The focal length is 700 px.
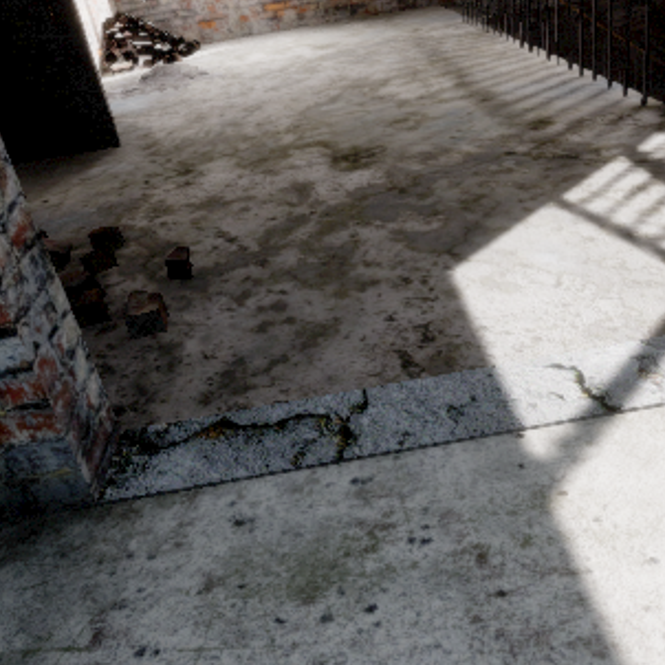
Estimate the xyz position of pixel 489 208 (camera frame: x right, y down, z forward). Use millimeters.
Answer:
(701, -547, 3080)

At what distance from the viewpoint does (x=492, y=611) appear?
1308 mm

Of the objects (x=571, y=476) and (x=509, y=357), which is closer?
(x=571, y=476)

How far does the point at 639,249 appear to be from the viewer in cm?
248

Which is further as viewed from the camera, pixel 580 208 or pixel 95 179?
pixel 95 179

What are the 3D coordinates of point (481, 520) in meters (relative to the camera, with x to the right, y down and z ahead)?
(0.33, 0.41, 1.51)

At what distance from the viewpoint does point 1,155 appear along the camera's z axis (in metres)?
1.64

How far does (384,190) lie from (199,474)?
83.1 inches

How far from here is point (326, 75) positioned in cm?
672

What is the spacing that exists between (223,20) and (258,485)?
34.0 ft

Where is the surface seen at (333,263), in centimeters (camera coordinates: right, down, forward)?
(1, -28, 285)

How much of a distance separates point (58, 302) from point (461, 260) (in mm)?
1467

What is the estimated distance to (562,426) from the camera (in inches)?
68.4

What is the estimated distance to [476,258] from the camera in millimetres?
2652

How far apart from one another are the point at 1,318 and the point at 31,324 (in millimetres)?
97

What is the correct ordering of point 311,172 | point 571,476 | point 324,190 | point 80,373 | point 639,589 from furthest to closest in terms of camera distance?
point 311,172, point 324,190, point 80,373, point 571,476, point 639,589

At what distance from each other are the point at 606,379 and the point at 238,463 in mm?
1000

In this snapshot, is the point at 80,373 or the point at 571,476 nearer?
the point at 571,476

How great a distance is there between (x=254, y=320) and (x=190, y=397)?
0.47 metres

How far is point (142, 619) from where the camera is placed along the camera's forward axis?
57.2 inches

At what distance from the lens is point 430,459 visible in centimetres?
172

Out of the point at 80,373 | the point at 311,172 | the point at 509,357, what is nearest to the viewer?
the point at 80,373

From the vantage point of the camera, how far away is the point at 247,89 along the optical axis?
22.2 feet
